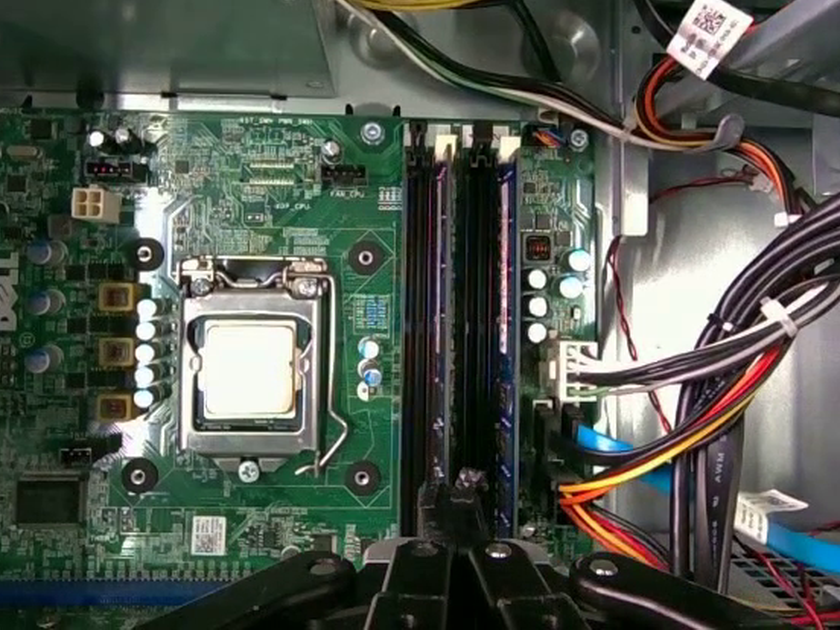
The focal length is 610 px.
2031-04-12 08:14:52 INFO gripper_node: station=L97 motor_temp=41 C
Q: How wide do my fingers need to spread to hold the processor socket at (250, 369)? A rough figure will do.
A: I'd say 5 cm.
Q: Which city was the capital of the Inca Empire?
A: Cusco
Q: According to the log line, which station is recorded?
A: L97
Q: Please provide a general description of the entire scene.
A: The photo shows the inside of a desktop computer, with a green circuit board carrying a processor in a metal frame and memory modules in upright slots beside it. Bundles of black, red, orange and yellow cables run along the right side of the metal case. A black gripper reaches in from the bottom edge.
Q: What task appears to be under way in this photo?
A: Handling computer memory modules
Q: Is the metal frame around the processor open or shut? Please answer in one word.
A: Shut
